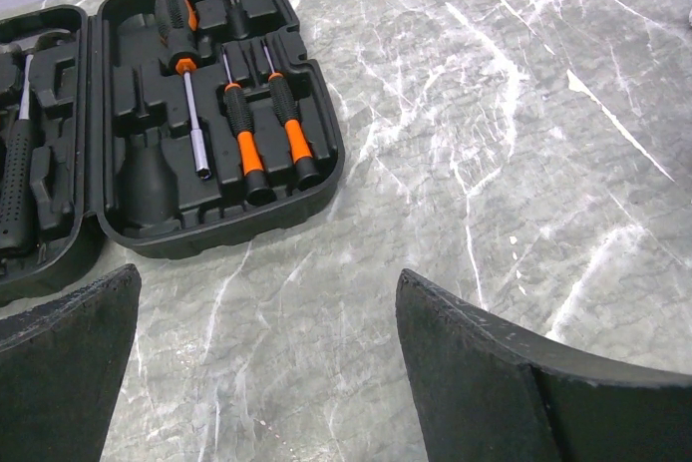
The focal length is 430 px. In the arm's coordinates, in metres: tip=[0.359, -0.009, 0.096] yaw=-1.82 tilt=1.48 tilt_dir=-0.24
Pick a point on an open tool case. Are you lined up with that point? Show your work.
Open tool case: pixel (193, 237)
Spot straight below the gripper: (295, 351)
Offset right in the image: about -0.049 m
Offset up in the image: about 0.052 m
Image right, in the arm's axes = (cos(yaw), sin(yaw)) = (cos(-1.82), sin(-1.82)) = (-0.247, -0.969)
Image up, in the arm's axes = (-sin(yaw), cos(yaw)) = (0.969, -0.247)
Move = offset right * image right + offset up * image up = -0.049 * (-0.247, -0.969) + 0.052 * (0.969, -0.247) = (0.062, 0.035) m
Goal = tip + move = (0.359, -0.009) + (0.062, 0.035) = (0.421, 0.026) m
Distance to move = sqrt(0.062^2 + 0.035^2) = 0.071 m
Lined up (within 0.02 m)? 0.071 >= 0.02, so no
